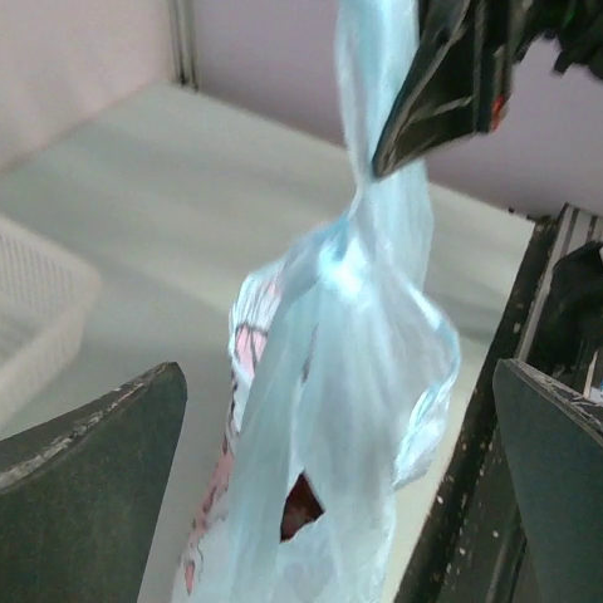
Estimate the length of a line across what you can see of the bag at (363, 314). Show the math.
Actual size ≈ 11.6 cm
Endpoints: (242, 289), (456, 334)
Size in the image = √((456 − 242)² + (334 − 289)²) = 219 px
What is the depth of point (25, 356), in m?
0.458
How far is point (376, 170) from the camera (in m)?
0.295
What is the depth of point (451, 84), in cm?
30.7
